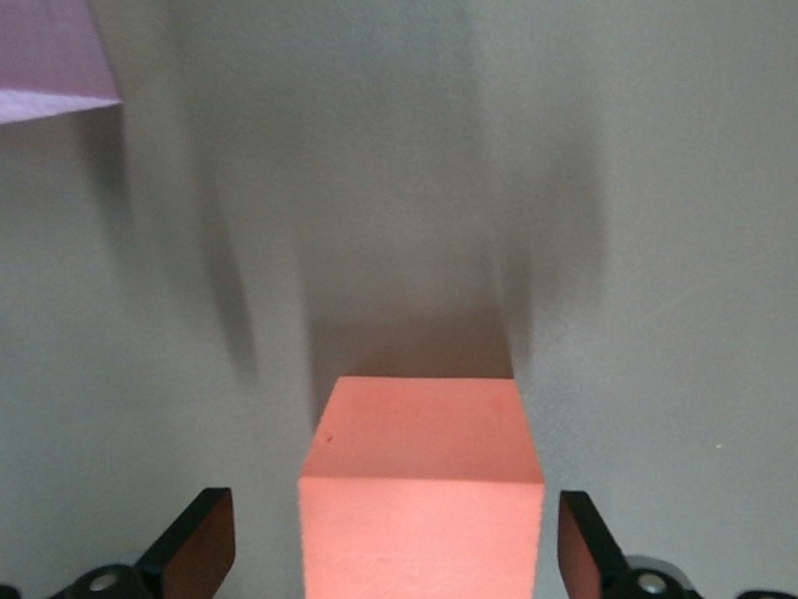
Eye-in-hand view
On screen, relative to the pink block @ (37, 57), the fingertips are lower.
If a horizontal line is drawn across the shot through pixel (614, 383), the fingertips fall below it.
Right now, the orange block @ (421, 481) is 3.5 cm from the gripper tips.
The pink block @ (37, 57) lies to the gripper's left.
